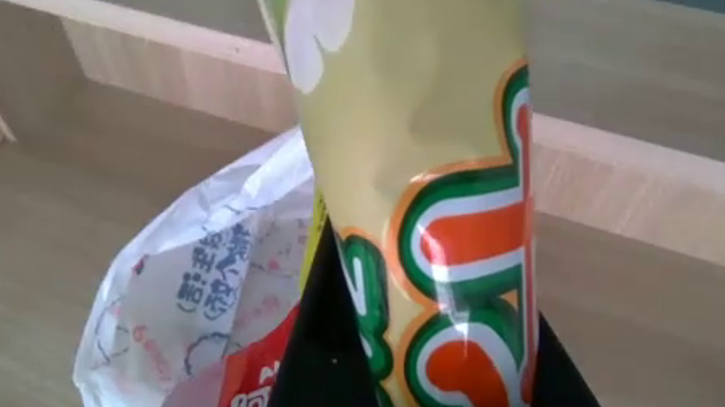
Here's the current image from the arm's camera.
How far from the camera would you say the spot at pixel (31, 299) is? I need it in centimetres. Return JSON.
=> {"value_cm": 53}
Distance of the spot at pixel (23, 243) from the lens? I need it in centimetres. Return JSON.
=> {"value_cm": 58}
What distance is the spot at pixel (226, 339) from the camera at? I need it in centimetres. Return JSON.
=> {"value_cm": 52}
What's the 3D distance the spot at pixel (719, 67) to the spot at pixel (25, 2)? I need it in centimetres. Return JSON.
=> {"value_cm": 59}
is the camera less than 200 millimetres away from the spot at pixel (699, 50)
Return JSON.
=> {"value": false}
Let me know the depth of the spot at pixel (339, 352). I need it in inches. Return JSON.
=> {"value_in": 3}
